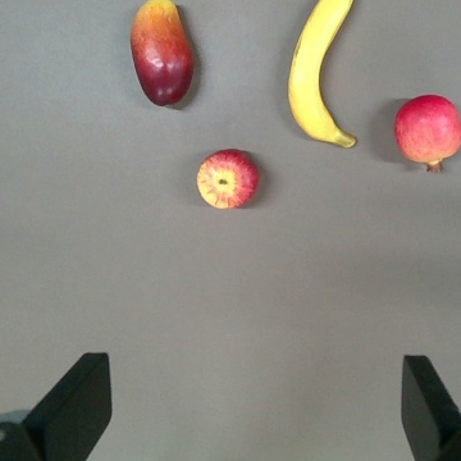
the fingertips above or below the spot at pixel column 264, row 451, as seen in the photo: Above.
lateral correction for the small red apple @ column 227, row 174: Left by 6 cm.
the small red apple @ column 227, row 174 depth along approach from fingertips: 41 cm.
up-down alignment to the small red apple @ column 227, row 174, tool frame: Up by 5 cm.
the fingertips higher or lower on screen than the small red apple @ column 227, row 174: Lower.
